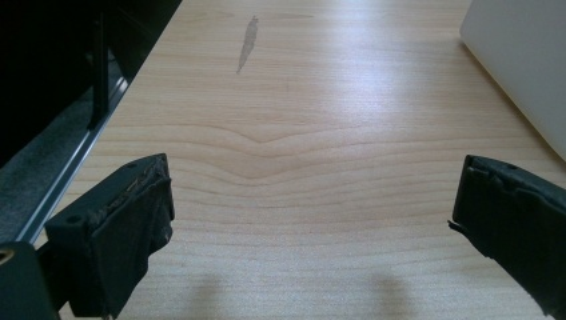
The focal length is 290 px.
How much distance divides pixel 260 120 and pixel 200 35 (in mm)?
119

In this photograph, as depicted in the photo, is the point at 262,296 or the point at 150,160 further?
the point at 262,296

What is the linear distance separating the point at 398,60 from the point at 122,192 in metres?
0.218

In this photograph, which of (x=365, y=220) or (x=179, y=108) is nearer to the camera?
(x=365, y=220)

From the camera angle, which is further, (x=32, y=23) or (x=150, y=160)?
(x=32, y=23)

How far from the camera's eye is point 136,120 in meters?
0.171

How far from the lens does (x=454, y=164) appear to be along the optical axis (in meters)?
0.154

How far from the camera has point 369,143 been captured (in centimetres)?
16.3

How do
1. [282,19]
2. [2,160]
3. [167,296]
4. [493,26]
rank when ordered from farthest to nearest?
[2,160] → [282,19] → [493,26] → [167,296]

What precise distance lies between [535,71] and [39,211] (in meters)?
1.149

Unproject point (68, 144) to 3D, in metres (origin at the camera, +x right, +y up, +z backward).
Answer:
(-0.782, 0.057, -1.048)

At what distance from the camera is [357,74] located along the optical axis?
0.686ft

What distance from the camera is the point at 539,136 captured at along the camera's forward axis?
0.557 ft

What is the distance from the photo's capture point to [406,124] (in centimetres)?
17.5

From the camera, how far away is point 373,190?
0.142 m

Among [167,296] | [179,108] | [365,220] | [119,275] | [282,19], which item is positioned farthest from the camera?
[282,19]

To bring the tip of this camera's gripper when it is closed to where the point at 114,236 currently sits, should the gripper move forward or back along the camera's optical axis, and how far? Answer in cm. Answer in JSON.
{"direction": "back", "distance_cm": 5.2}

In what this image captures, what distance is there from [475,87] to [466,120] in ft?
0.137

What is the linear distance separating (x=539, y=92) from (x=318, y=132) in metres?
0.129

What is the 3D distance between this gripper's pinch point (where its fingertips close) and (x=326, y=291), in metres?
0.043

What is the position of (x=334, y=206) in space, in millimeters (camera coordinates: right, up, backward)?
(24, -21, -136)

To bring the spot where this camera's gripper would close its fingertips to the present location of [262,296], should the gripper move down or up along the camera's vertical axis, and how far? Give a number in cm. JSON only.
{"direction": "down", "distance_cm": 4.4}

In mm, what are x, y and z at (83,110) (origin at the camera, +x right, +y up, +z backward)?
(-803, 203, -1156)

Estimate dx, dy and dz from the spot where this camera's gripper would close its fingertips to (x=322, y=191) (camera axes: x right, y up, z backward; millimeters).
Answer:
(9, -8, -28)

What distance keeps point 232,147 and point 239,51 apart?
0.103 metres

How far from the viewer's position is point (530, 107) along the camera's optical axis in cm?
17.1

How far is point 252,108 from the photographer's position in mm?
180
